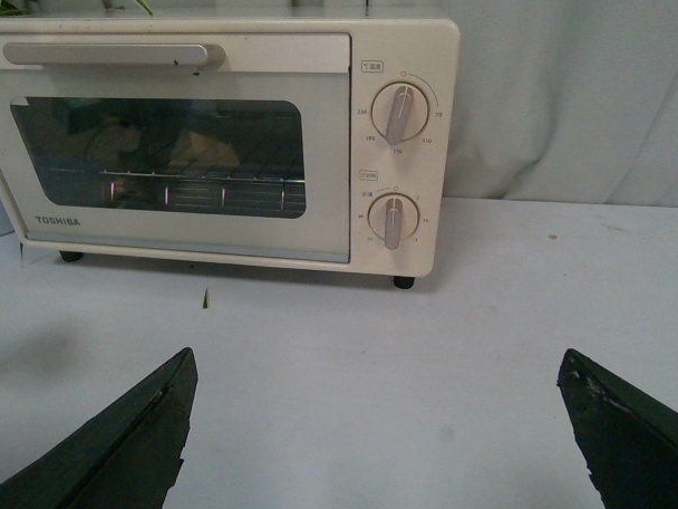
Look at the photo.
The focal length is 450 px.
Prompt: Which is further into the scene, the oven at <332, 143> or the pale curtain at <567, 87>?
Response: pale curtain

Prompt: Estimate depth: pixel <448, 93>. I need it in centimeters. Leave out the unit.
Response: 27.0

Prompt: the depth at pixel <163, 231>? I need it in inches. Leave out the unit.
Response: 14.2

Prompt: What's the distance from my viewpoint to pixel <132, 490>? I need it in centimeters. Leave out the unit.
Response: 7.3

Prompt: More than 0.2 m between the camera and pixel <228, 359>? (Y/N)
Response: Y

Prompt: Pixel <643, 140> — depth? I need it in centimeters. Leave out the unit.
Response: 47.3

